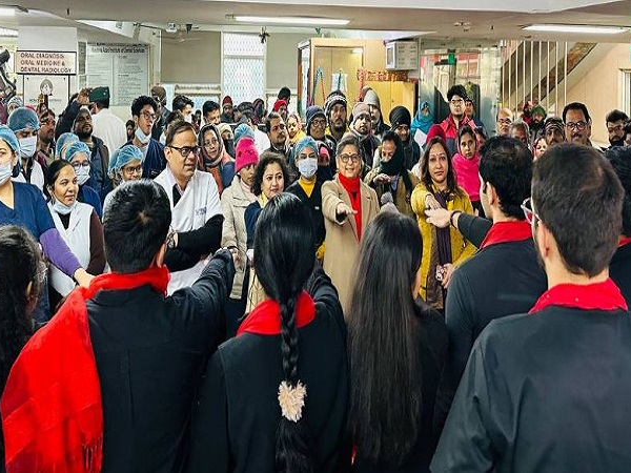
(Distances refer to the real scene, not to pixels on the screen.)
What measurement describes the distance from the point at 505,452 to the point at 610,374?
0.26 metres

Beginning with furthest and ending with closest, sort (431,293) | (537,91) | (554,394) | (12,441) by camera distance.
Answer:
(537,91)
(431,293)
(12,441)
(554,394)

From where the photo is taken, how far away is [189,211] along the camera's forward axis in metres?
4.07

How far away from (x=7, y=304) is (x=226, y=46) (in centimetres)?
1768

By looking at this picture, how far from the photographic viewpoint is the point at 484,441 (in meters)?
1.58

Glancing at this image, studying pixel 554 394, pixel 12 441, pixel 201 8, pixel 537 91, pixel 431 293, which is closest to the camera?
pixel 554 394

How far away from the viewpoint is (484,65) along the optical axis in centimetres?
1338

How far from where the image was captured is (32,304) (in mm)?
2164

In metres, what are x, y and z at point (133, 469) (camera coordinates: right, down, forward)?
(-0.47, 0.61, 2.08)

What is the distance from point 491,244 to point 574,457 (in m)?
1.06

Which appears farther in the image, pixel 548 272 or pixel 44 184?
pixel 44 184

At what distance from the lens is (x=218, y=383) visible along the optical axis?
2.07 m

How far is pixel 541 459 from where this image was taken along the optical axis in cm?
156

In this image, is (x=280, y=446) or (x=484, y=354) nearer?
(x=484, y=354)

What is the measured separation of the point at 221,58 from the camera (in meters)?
18.9

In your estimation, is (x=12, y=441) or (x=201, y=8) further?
(x=201, y=8)

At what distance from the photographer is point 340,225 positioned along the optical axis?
4763 millimetres

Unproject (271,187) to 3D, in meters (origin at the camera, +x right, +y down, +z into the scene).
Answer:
(-0.25, -0.28, 4.61)

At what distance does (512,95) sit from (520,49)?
81 centimetres

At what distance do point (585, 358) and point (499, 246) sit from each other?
0.96 metres

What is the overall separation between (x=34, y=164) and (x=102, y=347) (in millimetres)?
3902

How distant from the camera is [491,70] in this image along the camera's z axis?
13.5 m

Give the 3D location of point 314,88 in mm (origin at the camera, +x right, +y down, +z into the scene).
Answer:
(-8, -2544, 13707)
